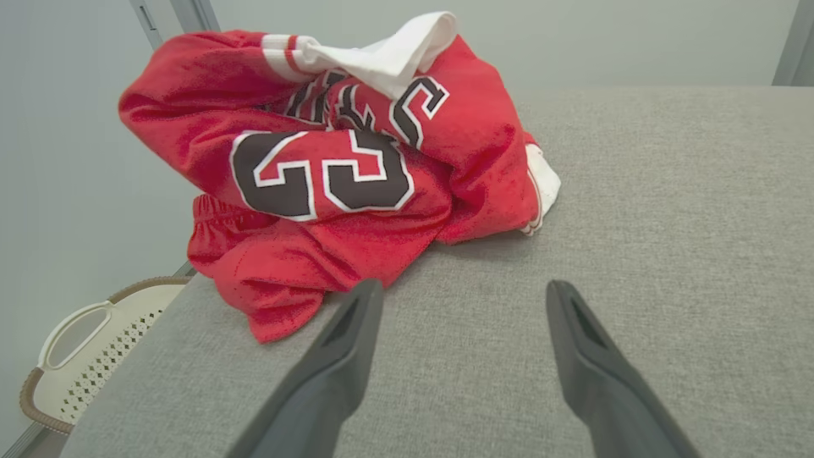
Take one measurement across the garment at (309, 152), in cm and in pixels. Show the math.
Actual size ≈ 20.0 cm
Opposite edges: (195, 201), (497, 74)
Size in pixels = √((497 − 195)² + (201 − 74)²) = 328 px
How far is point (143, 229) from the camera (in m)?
0.663
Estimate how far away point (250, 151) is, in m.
0.195
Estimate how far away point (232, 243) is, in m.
0.244
